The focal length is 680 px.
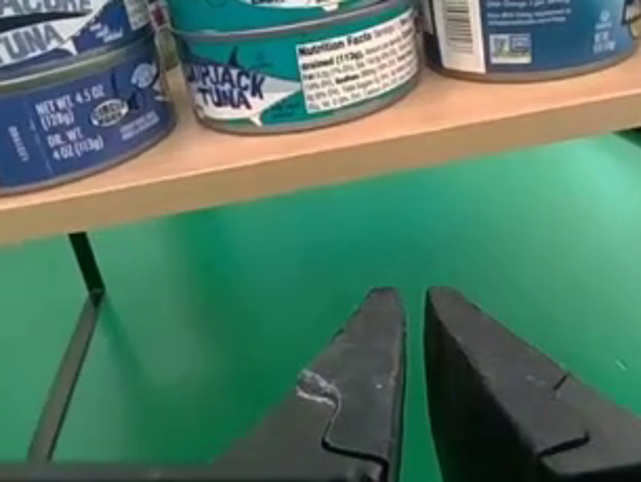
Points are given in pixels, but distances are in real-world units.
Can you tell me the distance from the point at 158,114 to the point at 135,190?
0.038 m

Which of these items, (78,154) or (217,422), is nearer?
(78,154)

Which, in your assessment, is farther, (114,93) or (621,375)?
(621,375)

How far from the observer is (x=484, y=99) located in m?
0.224

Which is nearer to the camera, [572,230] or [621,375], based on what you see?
[621,375]

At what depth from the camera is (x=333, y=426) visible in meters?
0.065

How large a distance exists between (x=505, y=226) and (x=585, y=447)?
0.380 m

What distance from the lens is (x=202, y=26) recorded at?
0.700 feet

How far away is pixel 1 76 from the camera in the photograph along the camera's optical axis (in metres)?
0.198

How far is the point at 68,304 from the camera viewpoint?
0.431m

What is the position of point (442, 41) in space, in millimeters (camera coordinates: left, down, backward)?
(-44, -72, -242)

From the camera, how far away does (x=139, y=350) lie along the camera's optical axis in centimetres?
38.1

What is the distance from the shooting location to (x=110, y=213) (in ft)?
0.699

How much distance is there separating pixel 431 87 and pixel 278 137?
0.061 meters

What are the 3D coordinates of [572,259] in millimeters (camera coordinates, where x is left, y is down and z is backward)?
(-145, 11, -384)

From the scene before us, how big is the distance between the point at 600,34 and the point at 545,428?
0.198 meters

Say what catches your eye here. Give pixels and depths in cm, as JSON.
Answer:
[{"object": "shelf", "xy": [320, 150], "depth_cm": 21.0}]

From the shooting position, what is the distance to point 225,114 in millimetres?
228
